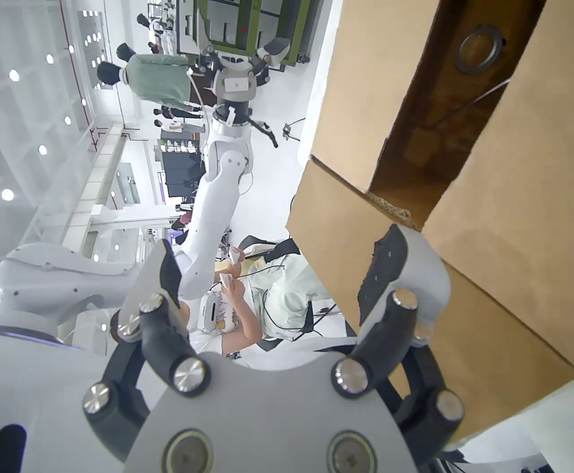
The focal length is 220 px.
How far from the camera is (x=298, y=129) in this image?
1.834 m

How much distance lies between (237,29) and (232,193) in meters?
1.677

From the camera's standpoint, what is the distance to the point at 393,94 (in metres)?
0.184

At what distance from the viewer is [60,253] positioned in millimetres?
322

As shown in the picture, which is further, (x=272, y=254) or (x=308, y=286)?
(x=272, y=254)

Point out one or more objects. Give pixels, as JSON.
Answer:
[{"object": "thin cable", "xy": [486, 93]}, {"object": "dark ring", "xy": [477, 45]}]

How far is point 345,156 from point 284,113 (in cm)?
209.2

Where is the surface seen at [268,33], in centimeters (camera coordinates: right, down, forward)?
(-6.8, -153.8, 157.4)

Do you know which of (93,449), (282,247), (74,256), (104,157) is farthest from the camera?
(104,157)

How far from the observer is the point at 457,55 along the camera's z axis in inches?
8.77

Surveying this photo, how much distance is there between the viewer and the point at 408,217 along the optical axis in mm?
203

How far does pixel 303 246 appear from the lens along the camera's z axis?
318mm

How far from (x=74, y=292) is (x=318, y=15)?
192.7cm

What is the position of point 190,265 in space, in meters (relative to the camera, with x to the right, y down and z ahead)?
(-0.206, 0.085, 0.502)

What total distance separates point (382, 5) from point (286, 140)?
1992 mm

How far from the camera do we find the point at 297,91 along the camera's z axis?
178.5 centimetres

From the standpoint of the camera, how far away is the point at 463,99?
23.5 cm

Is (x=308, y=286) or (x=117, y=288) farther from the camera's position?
(x=308, y=286)
